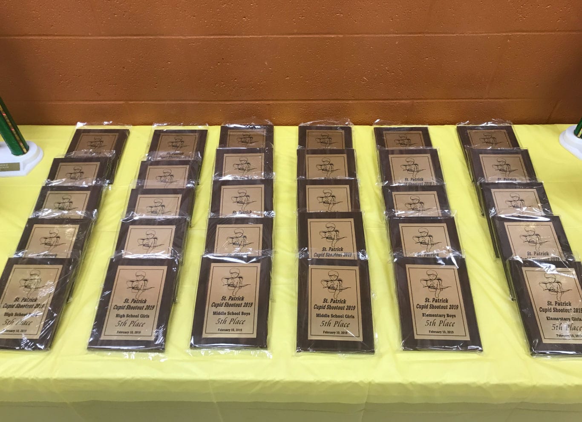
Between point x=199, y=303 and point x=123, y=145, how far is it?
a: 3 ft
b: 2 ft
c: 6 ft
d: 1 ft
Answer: b
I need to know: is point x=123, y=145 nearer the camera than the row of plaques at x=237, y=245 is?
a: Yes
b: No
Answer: b
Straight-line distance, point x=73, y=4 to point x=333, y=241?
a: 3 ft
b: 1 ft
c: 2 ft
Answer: a
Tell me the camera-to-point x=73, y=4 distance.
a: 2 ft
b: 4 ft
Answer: b
